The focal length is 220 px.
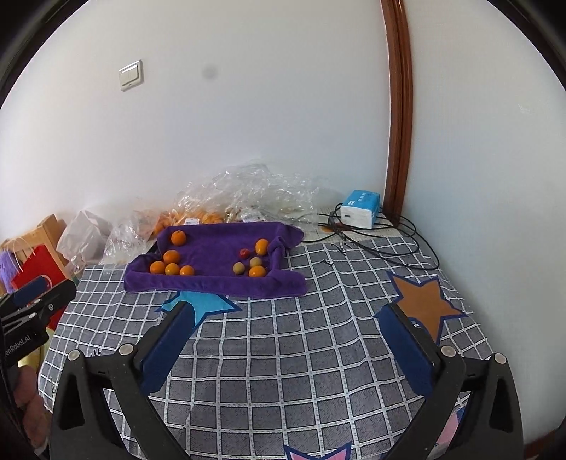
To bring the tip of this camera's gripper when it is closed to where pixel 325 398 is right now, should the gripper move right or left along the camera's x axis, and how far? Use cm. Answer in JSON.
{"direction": "right", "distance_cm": 4.7}

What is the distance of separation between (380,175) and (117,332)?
83.4 cm

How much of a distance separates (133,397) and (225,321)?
1.050ft

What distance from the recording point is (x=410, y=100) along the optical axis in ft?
1.509

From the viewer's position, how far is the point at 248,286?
0.379 meters

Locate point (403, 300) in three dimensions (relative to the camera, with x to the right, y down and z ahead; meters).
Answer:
(0.210, 0.108, 0.347)

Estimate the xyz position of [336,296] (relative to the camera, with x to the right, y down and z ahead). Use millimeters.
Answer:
(86, 97, 367)

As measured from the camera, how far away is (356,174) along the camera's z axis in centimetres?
65.7

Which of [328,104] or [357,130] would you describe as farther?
[357,130]

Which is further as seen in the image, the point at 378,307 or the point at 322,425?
the point at 378,307

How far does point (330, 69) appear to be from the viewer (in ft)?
1.542

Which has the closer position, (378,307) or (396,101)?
(378,307)

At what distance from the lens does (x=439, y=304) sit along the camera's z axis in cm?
32.3

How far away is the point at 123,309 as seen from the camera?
345 millimetres

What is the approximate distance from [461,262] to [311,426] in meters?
0.459

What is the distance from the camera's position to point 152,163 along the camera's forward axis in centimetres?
57.1

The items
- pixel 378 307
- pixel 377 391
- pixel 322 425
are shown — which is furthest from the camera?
pixel 378 307

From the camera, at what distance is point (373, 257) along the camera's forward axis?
0.465 m

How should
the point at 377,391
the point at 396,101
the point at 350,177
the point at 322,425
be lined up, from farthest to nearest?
the point at 350,177 → the point at 396,101 → the point at 377,391 → the point at 322,425

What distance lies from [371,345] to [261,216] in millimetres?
420

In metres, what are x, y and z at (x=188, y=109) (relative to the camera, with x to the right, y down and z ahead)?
(-0.289, -0.380, 0.498)

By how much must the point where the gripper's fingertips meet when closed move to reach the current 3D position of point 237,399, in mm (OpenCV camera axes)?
(-67, 172, 95)

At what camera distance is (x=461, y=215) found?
378mm

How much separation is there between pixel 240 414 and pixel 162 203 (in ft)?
2.196

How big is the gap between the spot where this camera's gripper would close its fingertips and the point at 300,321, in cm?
22.7

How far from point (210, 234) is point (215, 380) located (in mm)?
388

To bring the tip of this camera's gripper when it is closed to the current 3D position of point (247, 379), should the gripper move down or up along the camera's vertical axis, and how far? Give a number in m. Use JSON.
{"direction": "down", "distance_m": 0.152}
